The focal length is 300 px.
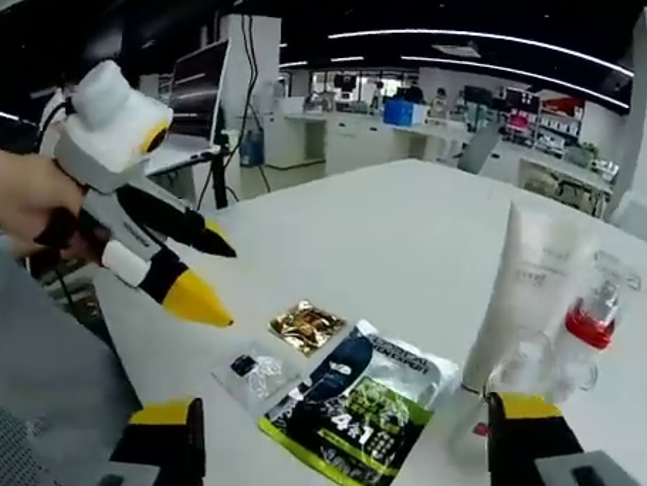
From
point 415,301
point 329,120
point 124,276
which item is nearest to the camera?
point 124,276

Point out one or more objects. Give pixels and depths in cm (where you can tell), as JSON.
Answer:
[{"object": "table", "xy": [363, 232], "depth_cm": 52.9}, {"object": "gold sachet", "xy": [307, 326], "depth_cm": 31.7}, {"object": "clear bottle", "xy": [573, 341]}, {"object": "clear packet", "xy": [253, 373]}]

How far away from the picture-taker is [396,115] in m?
2.603

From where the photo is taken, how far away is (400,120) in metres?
2.594

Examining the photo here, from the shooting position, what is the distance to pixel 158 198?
0.226 metres

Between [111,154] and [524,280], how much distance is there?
267 mm

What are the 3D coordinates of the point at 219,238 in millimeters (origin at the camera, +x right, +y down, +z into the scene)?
(-92, -5, 254)

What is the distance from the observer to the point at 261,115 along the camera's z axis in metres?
3.617

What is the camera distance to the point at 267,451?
0.186m

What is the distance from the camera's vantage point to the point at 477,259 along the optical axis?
0.446m

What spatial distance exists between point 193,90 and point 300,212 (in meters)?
0.409

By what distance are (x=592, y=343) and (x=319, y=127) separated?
3.910 meters

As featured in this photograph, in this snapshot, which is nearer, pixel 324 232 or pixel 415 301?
pixel 415 301

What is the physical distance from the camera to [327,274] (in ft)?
1.333

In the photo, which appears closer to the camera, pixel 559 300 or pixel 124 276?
pixel 559 300

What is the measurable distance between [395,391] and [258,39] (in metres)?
4.735

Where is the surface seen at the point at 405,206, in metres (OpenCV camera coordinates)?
(0.182, -0.083, 0.651)

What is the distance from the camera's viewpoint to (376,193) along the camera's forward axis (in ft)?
2.381
